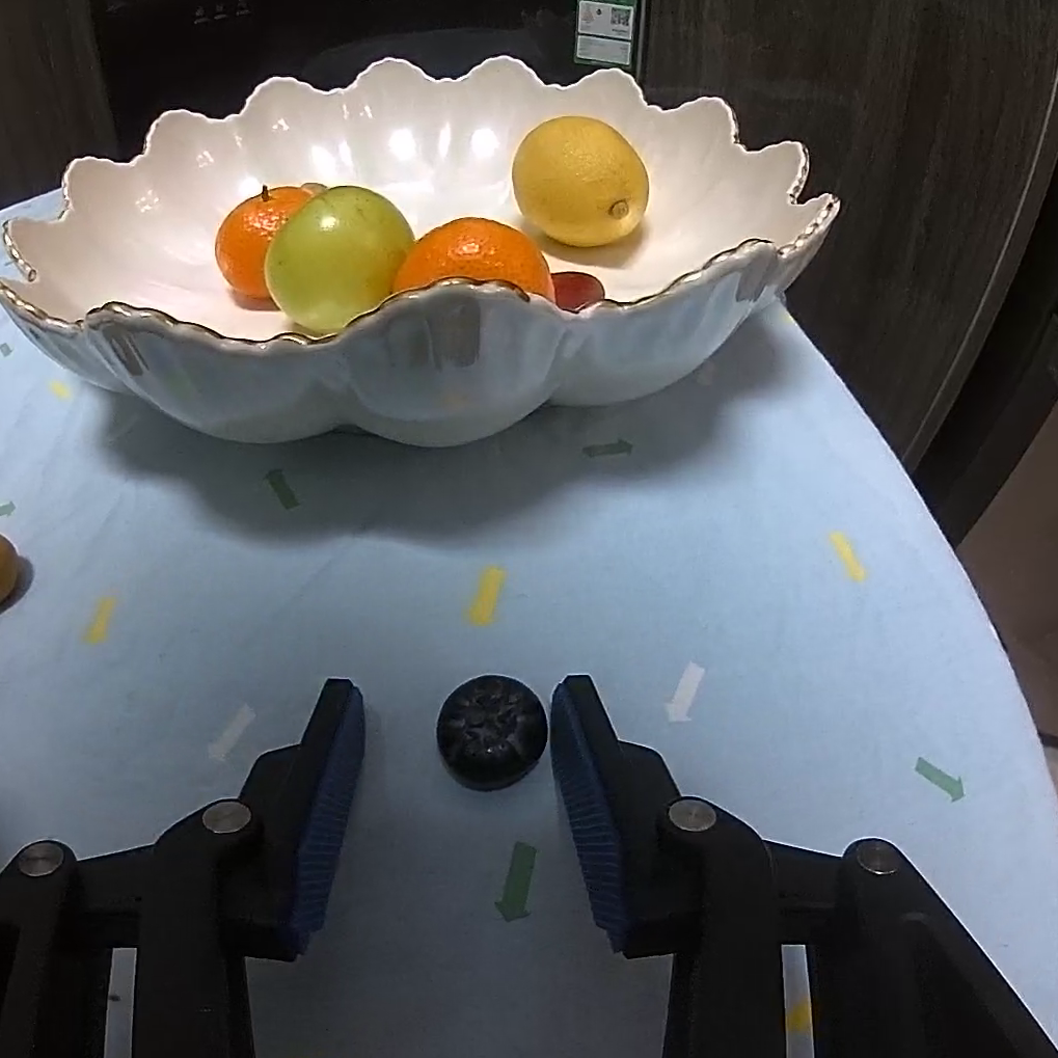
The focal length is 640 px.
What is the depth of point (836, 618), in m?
0.13
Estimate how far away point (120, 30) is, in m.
0.46
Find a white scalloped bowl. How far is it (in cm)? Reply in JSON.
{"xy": [427, 384], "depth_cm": 11.7}
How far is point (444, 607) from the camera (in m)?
0.14
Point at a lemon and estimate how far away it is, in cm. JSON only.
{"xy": [578, 182], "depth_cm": 20.8}
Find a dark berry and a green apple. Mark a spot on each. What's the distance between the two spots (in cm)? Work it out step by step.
Dark berry: at (491, 730), depth ≈ 11.3 cm
Green apple: at (336, 258), depth ≈ 17.1 cm
Difference in the image plane ≈ 12.2 cm
Depth difference = 17.1 - 11.3 = 5.8 cm
Straight-line distance = sqrt(difference in the image plane^2 + depth difference^2) = sqrt(12.2^2 + 5.8^2) = 13.5 cm
